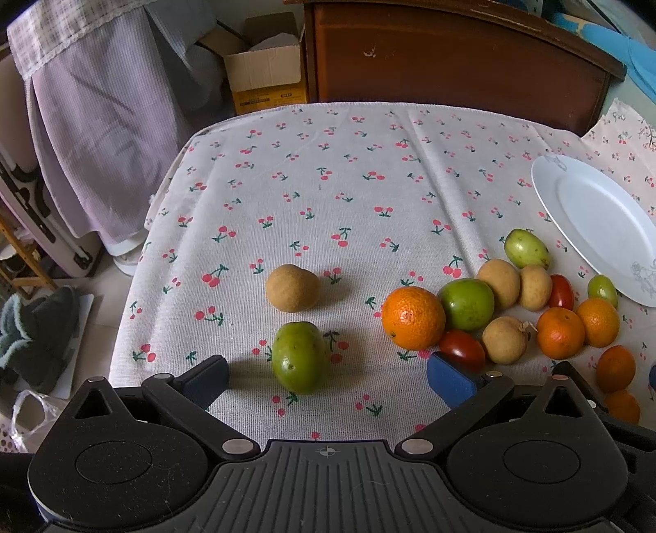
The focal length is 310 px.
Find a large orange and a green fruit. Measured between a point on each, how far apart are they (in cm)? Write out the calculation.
Large orange: at (413, 317), depth ≈ 13.9 cm
Green fruit: at (300, 358), depth ≈ 13.1 cm
Offset in the image plane ≈ 5.5 cm
Depth offset = 13.9 - 13.1 = 0.8 cm
Straight-line distance = √(offset in the image plane² + depth offset²) = √(5.5² + 0.8²) = 5.6 cm
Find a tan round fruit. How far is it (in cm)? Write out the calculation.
Pixel: (292, 288)
Edges: (265, 288), (320, 288)
Size in pixels = 320 - 265 = 55 px
Actual size ≈ 3.0 cm
Depth = focal length · actual size / size in pixels = 310 · 3.0 / 55 = 16.9 cm
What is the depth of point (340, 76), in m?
0.311
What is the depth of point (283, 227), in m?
0.212
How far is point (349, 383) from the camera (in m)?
0.147
